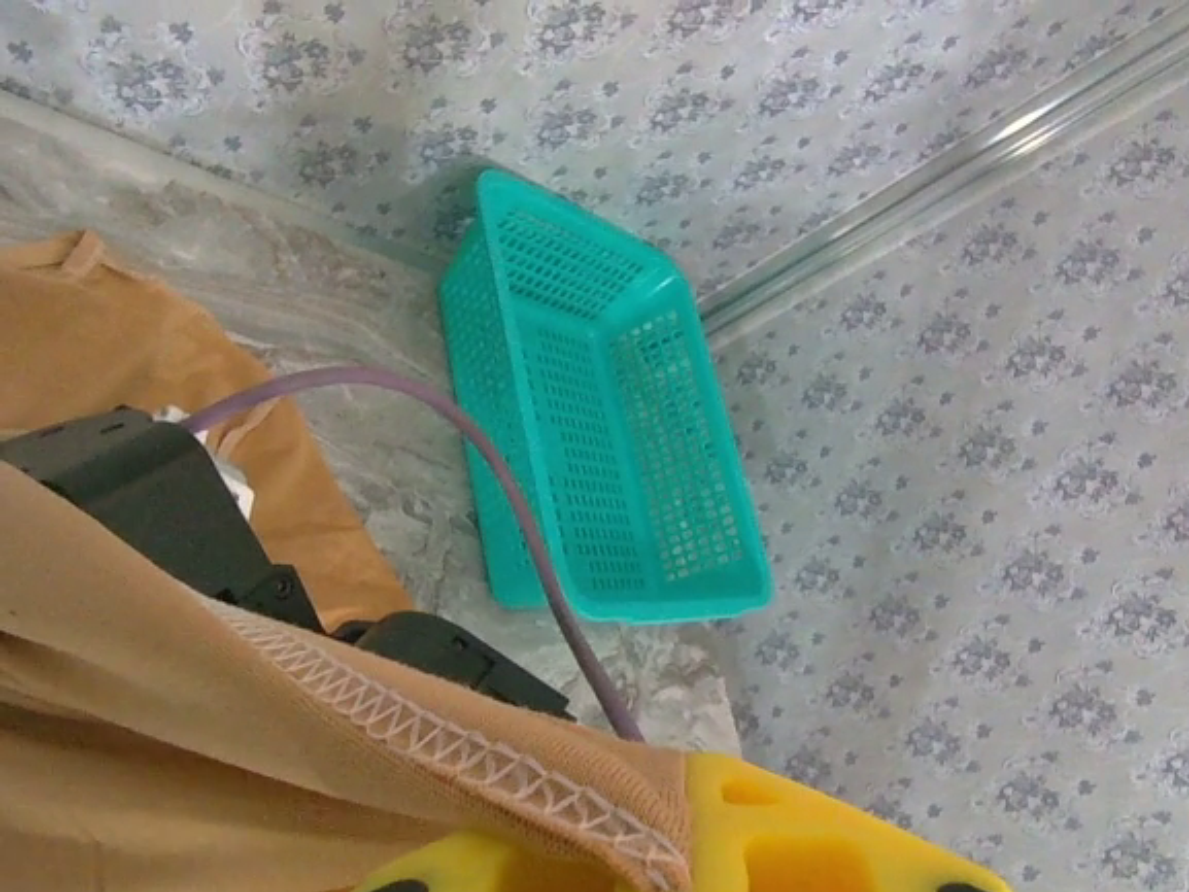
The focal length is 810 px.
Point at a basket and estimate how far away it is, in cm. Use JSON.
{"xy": [613, 423], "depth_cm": 79.0}
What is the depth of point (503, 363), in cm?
56.7
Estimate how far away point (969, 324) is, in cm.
73.7
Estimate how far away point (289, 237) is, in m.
0.571
